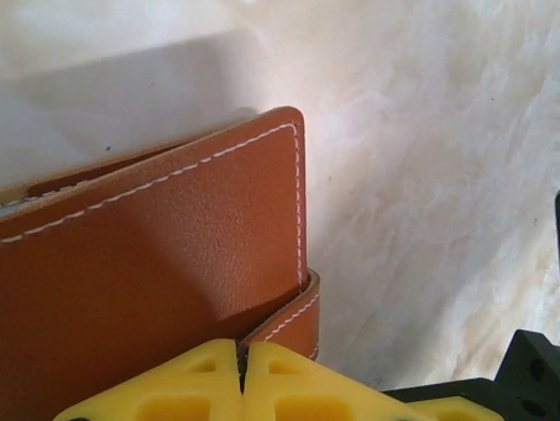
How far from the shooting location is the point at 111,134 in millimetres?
91

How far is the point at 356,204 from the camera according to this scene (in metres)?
0.155

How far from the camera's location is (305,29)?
0.402 feet

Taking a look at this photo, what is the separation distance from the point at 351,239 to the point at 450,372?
11.9 cm

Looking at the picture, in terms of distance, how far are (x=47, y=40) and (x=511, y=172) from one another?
22.0cm

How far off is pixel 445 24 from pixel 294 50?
0.076 m

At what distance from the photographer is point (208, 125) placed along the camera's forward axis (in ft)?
0.352

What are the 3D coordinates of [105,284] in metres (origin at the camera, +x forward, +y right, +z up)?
(0.073, -0.027, -0.011)

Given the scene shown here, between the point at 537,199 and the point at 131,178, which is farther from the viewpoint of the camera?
the point at 537,199

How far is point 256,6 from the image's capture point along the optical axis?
11.0cm

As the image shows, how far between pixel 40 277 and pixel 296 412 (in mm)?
42

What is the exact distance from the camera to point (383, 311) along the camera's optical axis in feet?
0.593

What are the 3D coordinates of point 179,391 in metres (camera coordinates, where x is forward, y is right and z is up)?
(0.071, -0.015, -0.027)

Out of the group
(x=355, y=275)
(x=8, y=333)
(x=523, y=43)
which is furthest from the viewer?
(x=523, y=43)

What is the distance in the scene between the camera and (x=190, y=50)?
0.100m

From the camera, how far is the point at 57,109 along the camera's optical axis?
83 mm

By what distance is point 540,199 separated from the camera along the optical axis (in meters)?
0.277

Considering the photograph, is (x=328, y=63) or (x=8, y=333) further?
(x=328, y=63)

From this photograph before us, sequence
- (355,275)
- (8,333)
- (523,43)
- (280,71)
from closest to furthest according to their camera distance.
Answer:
(8,333)
(280,71)
(355,275)
(523,43)

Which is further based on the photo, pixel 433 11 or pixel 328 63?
pixel 433 11

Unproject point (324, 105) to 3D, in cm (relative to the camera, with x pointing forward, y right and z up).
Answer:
(13.4, 1.2, 2.9)

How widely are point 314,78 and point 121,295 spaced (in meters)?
0.079

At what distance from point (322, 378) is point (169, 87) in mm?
63
